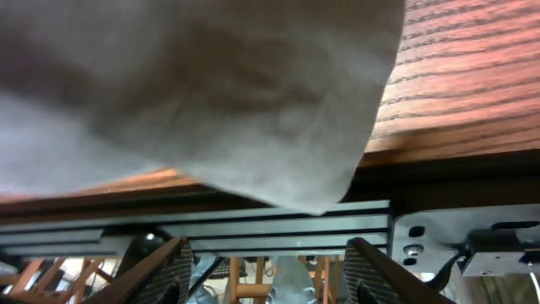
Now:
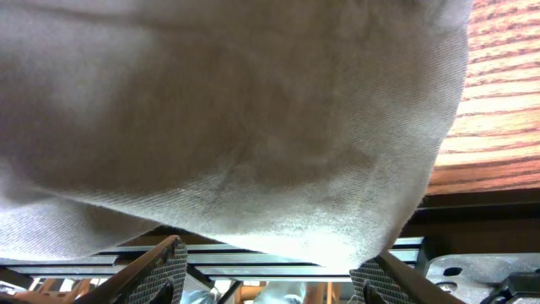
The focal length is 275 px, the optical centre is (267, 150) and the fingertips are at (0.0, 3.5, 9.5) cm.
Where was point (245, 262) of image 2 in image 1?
[225, 233]
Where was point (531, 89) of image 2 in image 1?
[475, 47]
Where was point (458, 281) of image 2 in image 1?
[424, 243]
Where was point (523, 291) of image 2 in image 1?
[480, 247]
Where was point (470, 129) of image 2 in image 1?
[426, 91]
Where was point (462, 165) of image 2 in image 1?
[424, 130]
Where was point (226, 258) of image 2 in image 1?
[208, 230]
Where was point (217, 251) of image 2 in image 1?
[197, 220]
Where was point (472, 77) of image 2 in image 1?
[422, 35]
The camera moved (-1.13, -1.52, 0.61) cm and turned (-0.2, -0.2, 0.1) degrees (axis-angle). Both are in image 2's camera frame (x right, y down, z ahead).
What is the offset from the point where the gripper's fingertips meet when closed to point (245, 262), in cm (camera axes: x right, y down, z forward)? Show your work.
Same point in image 1: (225, 233)
Lens distortion: small
Without the rotation = (225, 233) rotated by (0.2, 0.2, -0.1) degrees = (226, 232)
Shift in y = 232 - 262 = -30 px
Pixels from centre = 232 - 150 = 82 px
Depth = (focal length * move down - pixels from centre * move ahead) / shift = (275 * (-1.52) - 82 * 0.61) / (-30) = (-418 - 50.02) / (-30) = -468.02 / (-30) = 15.6 cm
Right of the camera = (x - centre x) * depth / focal length = (245 - 267) * 15.6 / 275 = -1.2 cm
Down from the camera = (y - centre y) * depth / focal length = (262 - 150) * 15.6 / 275 = 6.4 cm
From the fingertips = (right, down, depth) - fingertips = (-1.2, 6.4, 15.6) - (0.0, 3.5, 9.5) = (-1.2, 2.9, 6.1) cm
Is that point where the fingertips would close? no
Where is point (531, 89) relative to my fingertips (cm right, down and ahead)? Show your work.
Same point in image 1: (475, 47)
Lens distortion: small
Without the rotation = (475, 47) rotated by (0.2, 0.2, -0.1) degrees = (477, 45)
Shift in x = 477 - 531 = -54 px
Pixels from centre = 477 - 267 = 210 px
Depth = (focal length * move right - pixels from centre * move ahead) / shift = (275 * (-1.13) - 210 * 0.61) / (-54) = (-310.75 - 128.1) / (-54) = -438.85 / (-54) = 8.1 cm
Right of the camera = (x - centre x) * depth / focal length = (531 - 267) * 8.1 / 275 = 7.8 cm
Down from the camera = (y - centre y) * depth / focal length = (89 - 150) * 8.1 / 275 = -1.8 cm
From the fingertips = (right, down, depth) - fingertips = (7.8, -1.8, 8.1) - (0.0, 3.5, 9.5) = (7.8, -5.3, -1.4) cm
Is that point where the fingertips would close? no
